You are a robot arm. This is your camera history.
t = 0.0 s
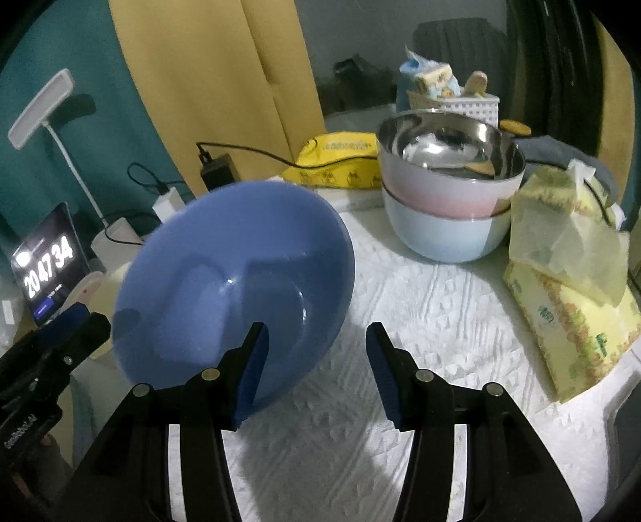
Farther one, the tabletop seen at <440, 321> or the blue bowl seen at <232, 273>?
The blue bowl.
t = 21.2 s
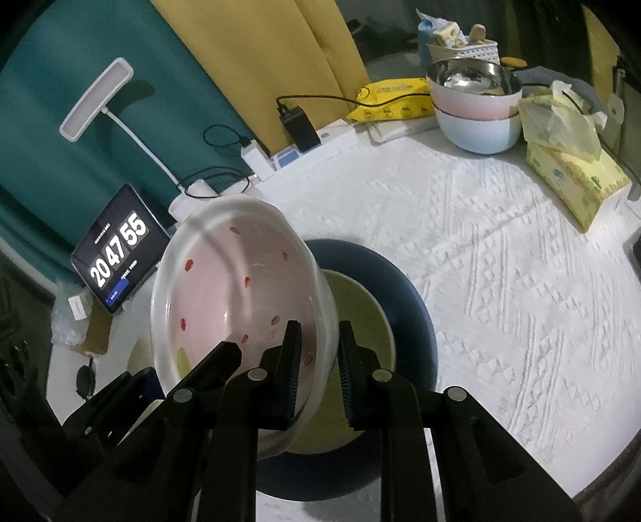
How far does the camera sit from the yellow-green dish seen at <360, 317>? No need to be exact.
14 centimeters.
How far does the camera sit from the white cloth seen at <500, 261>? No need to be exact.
18 centimeters.
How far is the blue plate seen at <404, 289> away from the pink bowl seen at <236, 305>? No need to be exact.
10 centimeters.
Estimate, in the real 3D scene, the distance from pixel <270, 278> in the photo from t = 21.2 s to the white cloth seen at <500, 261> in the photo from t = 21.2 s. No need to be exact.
19 centimeters.
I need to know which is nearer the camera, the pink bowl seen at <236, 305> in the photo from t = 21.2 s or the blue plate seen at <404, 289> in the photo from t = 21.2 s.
The blue plate.
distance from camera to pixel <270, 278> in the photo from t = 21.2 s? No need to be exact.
15 centimeters.
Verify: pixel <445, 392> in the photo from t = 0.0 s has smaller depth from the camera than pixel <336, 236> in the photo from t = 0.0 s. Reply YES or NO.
YES.
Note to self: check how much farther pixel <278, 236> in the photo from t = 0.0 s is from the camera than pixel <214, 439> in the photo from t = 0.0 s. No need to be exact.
15 centimeters.
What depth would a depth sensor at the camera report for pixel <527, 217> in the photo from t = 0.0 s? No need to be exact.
10 centimeters.
